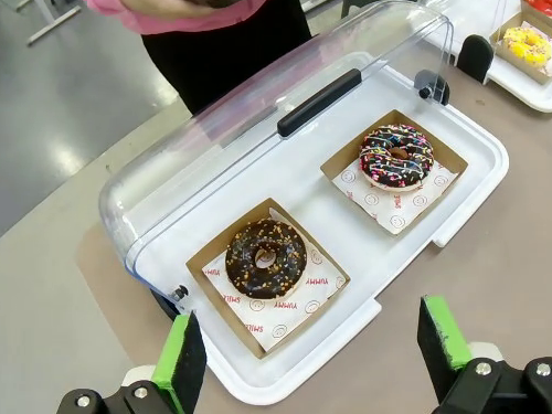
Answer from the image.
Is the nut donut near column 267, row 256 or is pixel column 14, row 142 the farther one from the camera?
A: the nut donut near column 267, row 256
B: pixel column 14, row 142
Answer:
B: pixel column 14, row 142
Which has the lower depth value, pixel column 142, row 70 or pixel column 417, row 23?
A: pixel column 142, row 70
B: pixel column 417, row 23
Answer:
B: pixel column 417, row 23
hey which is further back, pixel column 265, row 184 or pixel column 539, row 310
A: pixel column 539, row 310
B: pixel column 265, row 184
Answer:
B: pixel column 265, row 184
